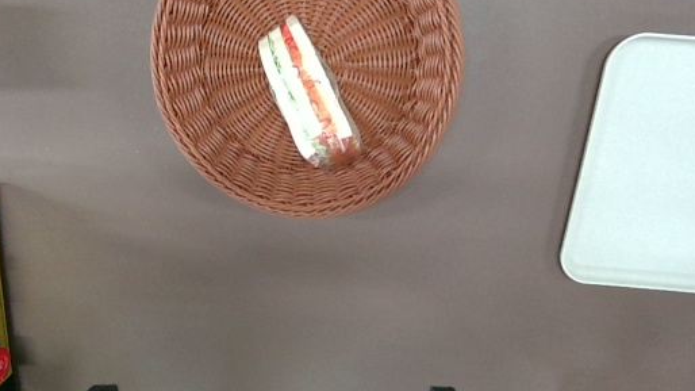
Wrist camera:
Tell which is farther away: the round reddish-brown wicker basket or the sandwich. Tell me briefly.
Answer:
The farther one is the round reddish-brown wicker basket.
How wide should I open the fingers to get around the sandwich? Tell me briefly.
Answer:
5 centimeters or so.
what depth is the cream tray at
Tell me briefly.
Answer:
Looks like 55 centimeters.
